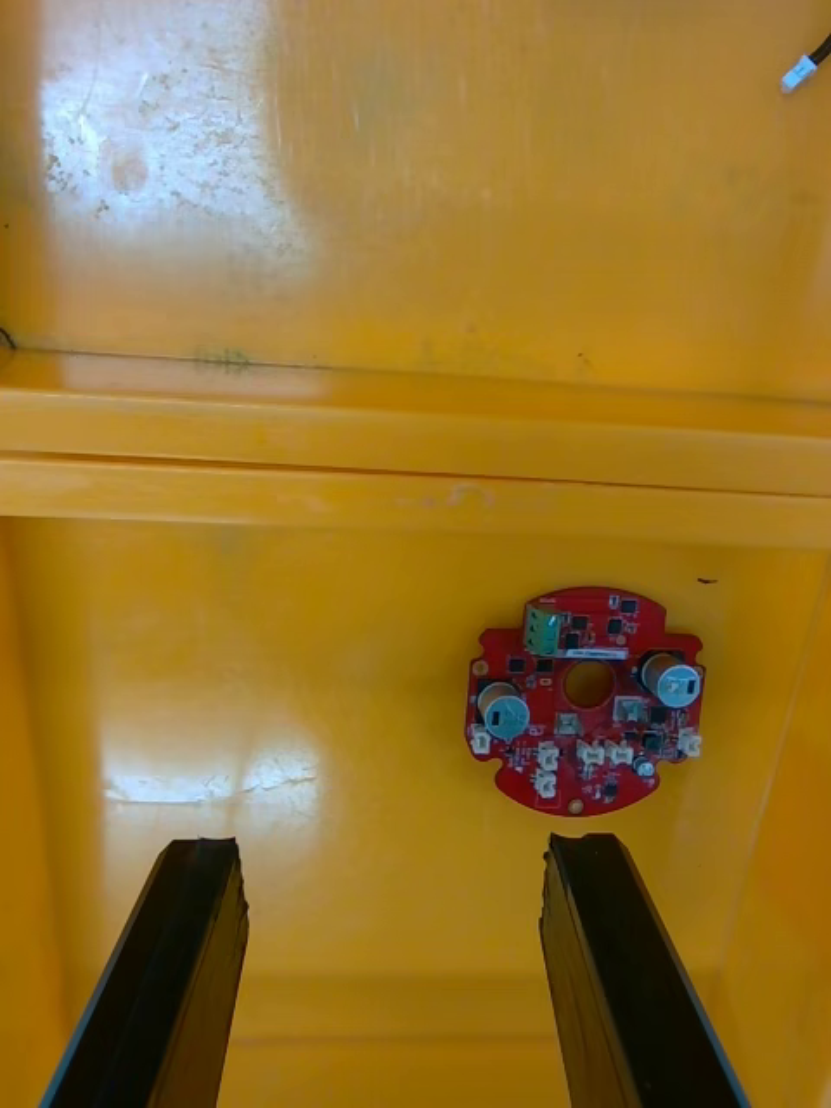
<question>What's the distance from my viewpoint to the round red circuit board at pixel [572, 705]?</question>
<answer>10.1 in</answer>
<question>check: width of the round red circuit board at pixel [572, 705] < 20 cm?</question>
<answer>yes</answer>
